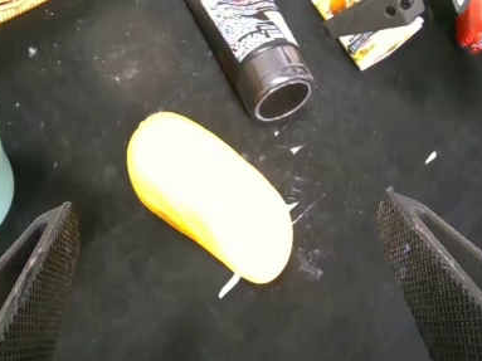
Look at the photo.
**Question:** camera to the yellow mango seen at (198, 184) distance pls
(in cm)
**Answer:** 22.6 cm

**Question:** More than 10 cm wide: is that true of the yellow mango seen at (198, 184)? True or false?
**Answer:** False

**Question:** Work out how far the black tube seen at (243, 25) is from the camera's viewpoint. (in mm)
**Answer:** 277 mm

